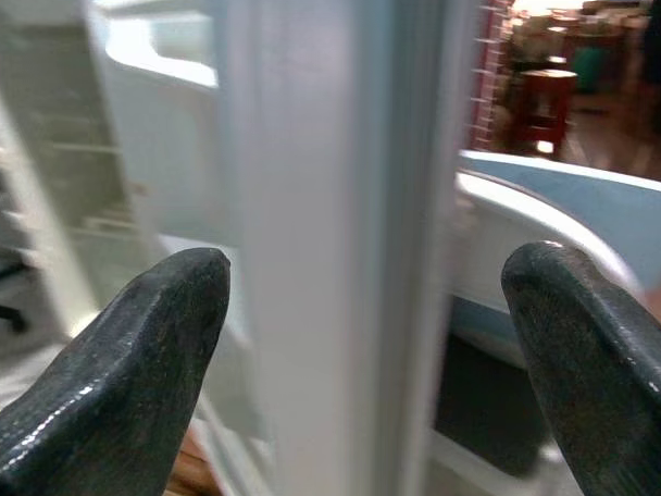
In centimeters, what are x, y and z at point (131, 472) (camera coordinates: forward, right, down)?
(6.3, -2.9, 3.2)

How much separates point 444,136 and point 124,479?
203 millimetres

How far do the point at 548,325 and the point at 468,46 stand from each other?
0.532ft

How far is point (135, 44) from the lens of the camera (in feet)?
1.479

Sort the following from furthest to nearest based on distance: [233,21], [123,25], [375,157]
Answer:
[123,25]
[375,157]
[233,21]

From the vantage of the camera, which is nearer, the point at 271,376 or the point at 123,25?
the point at 271,376

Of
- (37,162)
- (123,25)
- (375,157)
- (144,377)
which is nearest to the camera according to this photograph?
(144,377)

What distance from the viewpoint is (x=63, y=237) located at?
3.006ft

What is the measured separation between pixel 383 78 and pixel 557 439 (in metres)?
0.186

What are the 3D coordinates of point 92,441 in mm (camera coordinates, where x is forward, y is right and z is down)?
(55, -30, 24)

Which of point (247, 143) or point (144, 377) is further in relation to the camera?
point (247, 143)

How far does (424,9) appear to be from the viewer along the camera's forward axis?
20.1 cm

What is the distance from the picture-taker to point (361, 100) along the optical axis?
8.89 inches

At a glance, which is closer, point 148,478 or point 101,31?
point 148,478

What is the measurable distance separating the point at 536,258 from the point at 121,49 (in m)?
0.494

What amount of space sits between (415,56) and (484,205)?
0.593 ft

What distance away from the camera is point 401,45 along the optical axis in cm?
21.3

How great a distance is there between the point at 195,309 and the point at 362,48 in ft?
0.573

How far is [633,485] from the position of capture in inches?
2.49

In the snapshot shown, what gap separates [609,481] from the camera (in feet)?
0.223

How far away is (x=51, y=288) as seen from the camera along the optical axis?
90.8cm

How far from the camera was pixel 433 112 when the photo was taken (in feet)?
0.720

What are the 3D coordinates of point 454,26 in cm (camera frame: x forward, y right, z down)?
(19.8, 5.7, -10.1)
